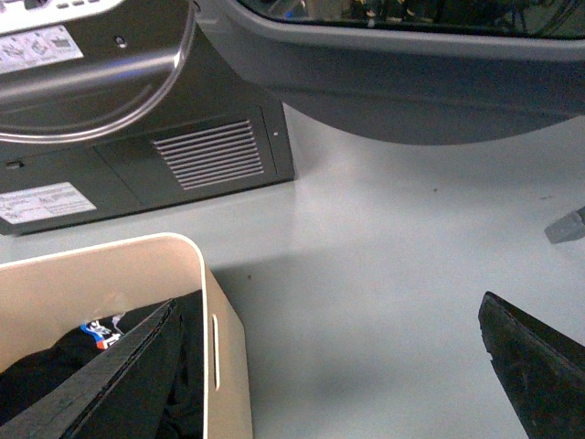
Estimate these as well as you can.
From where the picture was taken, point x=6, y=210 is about 65.2cm away.
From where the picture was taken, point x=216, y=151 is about 60.5cm away.
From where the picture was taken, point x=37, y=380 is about 49.9cm away.
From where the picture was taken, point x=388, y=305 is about 56.9cm away.
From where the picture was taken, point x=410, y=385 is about 50.6cm away.
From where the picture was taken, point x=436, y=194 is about 66.6cm away.
